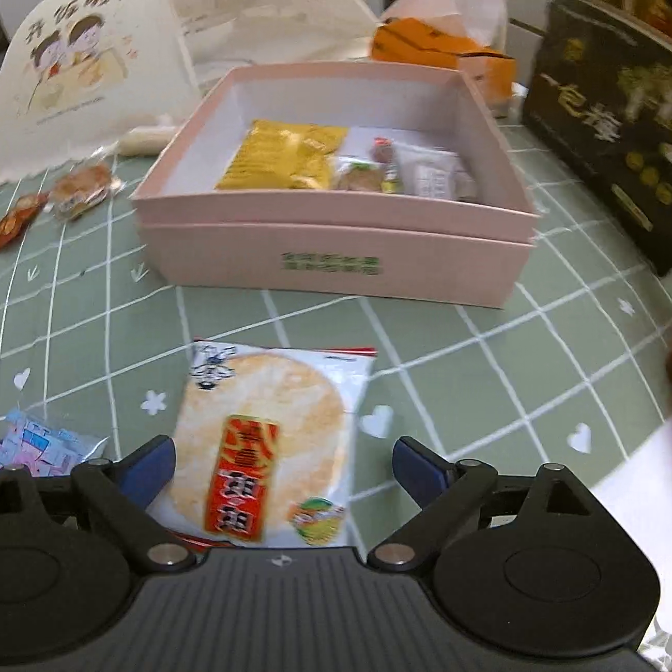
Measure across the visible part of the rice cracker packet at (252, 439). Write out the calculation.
True size ≈ 7.4 cm
Endpoints: (175, 428), (352, 454)
Size in the image = √((352 - 175)² + (454 - 428)²) = 179 px
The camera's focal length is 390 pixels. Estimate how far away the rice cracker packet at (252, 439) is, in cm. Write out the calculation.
Depth = focal length · true size / size in the image = 390 · 7.4 / 179 = 16.1 cm
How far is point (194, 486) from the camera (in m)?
0.144
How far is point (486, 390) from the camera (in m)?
0.167
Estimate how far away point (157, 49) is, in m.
0.297
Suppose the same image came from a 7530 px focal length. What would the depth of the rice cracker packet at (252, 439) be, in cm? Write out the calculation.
Depth = focal length · true size / size in the image = 7530 · 7.4 / 179 = 311.3 cm
